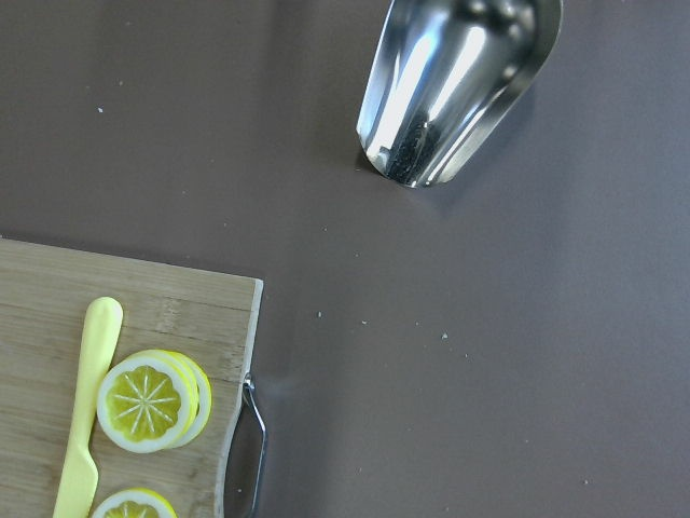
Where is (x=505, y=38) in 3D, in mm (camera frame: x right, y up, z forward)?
(97, 134, 305)

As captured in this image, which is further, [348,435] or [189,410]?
[348,435]

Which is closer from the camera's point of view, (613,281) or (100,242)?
(613,281)

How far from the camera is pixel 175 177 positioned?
338mm

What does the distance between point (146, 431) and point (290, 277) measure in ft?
0.415

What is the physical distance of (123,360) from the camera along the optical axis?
30.4 cm

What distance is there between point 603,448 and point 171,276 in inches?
11.42

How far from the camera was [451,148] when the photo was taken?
306mm

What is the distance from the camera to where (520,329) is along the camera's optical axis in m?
0.316

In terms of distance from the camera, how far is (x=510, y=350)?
0.315 m

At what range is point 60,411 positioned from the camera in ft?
1.035

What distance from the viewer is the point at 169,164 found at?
339 millimetres

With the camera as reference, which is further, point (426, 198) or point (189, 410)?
point (426, 198)

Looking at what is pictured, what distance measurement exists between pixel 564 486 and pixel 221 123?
32.1 cm

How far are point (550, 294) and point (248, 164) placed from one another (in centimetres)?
21.4

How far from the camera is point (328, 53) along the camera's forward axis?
33.6cm

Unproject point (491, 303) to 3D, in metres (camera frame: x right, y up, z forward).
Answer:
(0.092, -0.030, 0.318)

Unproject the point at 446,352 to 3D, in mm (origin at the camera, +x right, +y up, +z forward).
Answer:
(64, -61, 318)

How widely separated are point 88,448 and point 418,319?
0.727 feet

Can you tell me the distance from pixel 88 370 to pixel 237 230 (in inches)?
4.94

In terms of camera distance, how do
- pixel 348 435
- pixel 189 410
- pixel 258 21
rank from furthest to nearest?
pixel 258 21, pixel 348 435, pixel 189 410

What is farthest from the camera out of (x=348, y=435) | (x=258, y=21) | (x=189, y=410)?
(x=258, y=21)

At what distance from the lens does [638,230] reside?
0.314 meters
